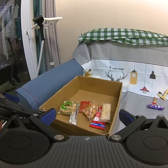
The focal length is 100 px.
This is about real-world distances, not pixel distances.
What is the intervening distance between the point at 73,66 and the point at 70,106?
383mm

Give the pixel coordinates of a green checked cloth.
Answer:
[134,36]

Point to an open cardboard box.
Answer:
(115, 106)

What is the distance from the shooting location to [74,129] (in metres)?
0.29

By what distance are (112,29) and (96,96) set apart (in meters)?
0.61

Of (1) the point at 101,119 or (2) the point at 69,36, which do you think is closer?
(1) the point at 101,119

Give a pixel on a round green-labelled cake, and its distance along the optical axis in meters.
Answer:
[68, 108], 0.444 meters

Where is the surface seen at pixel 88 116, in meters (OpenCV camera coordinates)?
(0.017, 0.142, 0.407)

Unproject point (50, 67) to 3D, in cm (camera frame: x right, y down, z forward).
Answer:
(-38.0, -18.4, 103.9)

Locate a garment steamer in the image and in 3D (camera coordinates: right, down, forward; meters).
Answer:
(42, 29), at (-0.405, -0.520, 0.765)

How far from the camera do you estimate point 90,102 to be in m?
0.47

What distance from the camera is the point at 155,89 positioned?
59.5cm

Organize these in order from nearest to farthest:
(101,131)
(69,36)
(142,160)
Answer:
(142,160) < (101,131) < (69,36)

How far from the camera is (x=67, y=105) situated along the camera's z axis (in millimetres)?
460

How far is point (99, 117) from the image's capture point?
41.0 centimetres

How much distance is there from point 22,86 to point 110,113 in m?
0.46

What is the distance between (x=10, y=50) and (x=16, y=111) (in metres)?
1.61

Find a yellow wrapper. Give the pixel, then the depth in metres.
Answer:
[165,94], 0.495 metres

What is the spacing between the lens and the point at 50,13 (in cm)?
88.9

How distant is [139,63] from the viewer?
0.69 m

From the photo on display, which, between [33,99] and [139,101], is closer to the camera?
[33,99]

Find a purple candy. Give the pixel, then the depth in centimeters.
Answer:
(155,107), 43.5 centimeters

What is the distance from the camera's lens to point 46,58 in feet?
3.23
